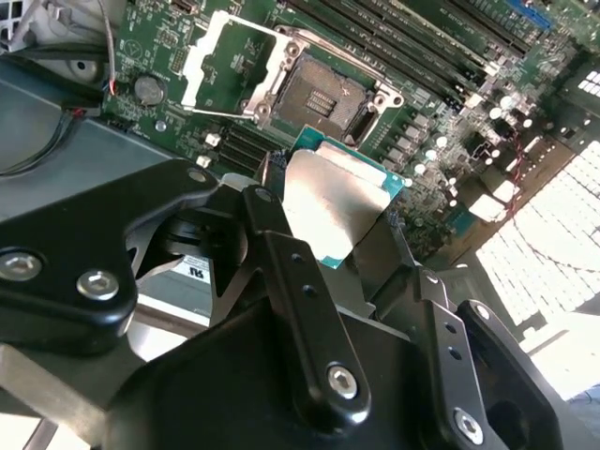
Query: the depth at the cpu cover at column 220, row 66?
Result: Measured from the camera, the cpu cover at column 220, row 66 is 0.257 m away.
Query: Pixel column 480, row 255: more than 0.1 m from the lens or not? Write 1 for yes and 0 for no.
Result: 1
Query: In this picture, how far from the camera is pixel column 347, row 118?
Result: The scene depth at pixel column 347, row 118 is 0.273 m.
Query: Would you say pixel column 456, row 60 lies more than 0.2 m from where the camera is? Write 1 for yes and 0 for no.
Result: 1
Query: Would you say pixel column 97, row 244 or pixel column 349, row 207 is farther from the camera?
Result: Ranking pixel column 97, row 244 and pixel column 349, row 207 by depth, the farther comes out as pixel column 349, row 207.
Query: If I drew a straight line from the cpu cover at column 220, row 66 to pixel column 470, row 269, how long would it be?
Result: Measured in 3D, the distance from the cpu cover at column 220, row 66 to pixel column 470, row 269 is 0.243 m.
